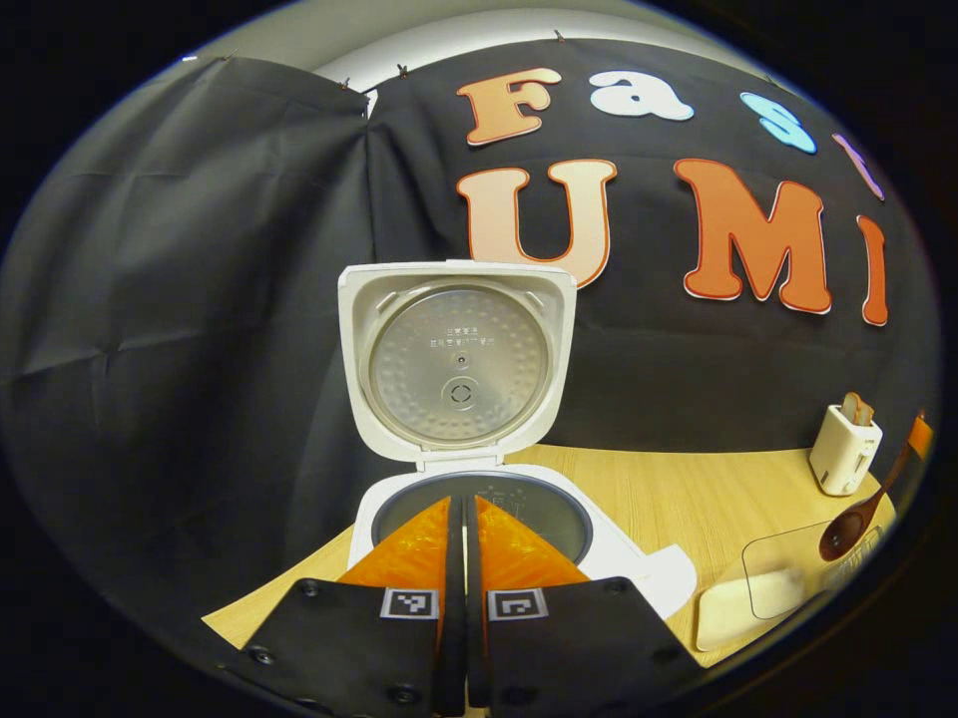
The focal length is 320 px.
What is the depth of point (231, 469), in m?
0.505
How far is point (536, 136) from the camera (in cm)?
50.9
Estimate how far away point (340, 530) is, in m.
0.690
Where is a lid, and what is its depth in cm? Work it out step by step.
Location: (455, 325)
Edge pixels: (345, 365), (568, 356)
Apparent size = √((568 − 345)² + (365 − 356)²) = 223 px
Actual size ≈ 23.7 cm
Distance from the camera = focal length × actual size ÷ apparent size = 320 × 23.7 ÷ 223 = 34.0 cm
